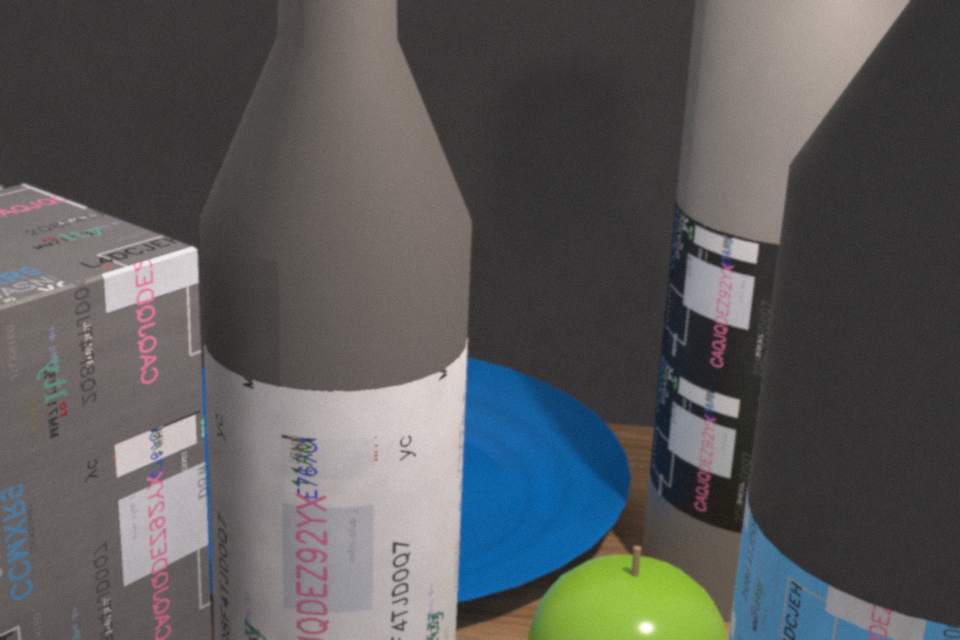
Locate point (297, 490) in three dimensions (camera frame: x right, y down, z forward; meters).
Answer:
(-0.050, 0.047, 0.397)

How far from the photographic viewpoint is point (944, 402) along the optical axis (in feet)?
0.887

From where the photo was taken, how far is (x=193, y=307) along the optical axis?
14.21 inches

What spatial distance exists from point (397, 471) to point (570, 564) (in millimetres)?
206

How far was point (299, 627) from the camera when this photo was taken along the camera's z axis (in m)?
0.414

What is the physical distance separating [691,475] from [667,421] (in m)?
0.023

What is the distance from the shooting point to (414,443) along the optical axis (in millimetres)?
400

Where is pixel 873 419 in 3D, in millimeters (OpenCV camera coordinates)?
(77, 19, 280)

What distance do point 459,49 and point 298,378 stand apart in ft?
2.068

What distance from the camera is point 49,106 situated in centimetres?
103.1

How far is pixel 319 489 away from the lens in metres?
0.396

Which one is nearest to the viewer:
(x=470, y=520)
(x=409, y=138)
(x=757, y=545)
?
(x=757, y=545)

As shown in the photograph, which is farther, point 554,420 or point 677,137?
point 677,137

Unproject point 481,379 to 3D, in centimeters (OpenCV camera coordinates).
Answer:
(0.1, 2.9, 71.0)

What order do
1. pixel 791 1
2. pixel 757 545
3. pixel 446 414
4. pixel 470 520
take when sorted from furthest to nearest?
1. pixel 470 520
2. pixel 791 1
3. pixel 446 414
4. pixel 757 545

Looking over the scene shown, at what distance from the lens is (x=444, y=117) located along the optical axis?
1000 mm

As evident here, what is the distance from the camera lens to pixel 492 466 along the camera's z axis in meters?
0.655

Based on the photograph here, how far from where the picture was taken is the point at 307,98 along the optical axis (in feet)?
1.220

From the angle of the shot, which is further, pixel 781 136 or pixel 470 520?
pixel 470 520

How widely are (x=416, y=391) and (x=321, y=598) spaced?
0.222 ft

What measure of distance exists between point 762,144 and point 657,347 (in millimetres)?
568

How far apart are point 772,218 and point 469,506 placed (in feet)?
0.662
